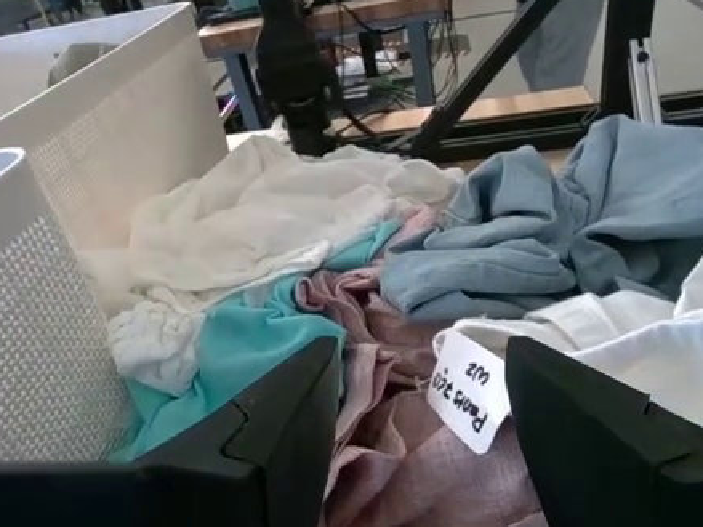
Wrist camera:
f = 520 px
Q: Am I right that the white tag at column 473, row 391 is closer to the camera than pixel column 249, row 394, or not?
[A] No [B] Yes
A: A
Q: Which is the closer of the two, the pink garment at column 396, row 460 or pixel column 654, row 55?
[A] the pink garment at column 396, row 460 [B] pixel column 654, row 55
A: A
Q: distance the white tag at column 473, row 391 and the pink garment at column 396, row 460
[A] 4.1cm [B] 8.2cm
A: A
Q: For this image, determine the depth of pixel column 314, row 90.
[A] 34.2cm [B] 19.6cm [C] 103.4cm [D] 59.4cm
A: D
